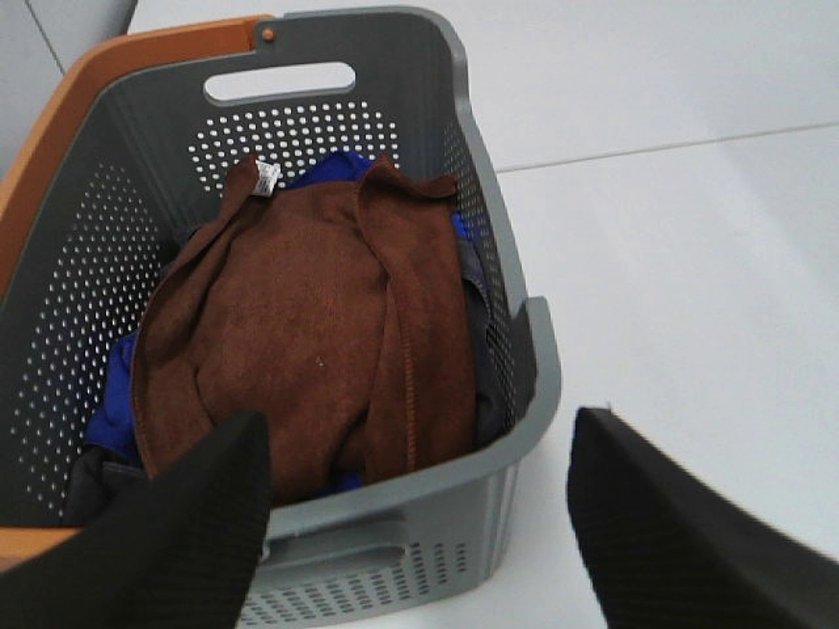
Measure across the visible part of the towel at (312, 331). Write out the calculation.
True span ≈ 18.8 cm
Opposite edges: (142, 331), (469, 331)
Span in pixels = 469 - 142 = 327 px
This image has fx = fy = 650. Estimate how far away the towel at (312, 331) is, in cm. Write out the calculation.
Distance = focal length · true span / span in pixels = 650 · 18.8 / 327 = 37.4 cm
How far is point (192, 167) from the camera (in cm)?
53.7
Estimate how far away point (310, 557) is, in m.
0.244
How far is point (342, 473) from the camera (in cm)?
33.3
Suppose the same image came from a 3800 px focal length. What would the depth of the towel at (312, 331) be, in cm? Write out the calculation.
Distance = focal length · true span / span in pixels = 3800 · 18.8 / 327 = 218.5 cm
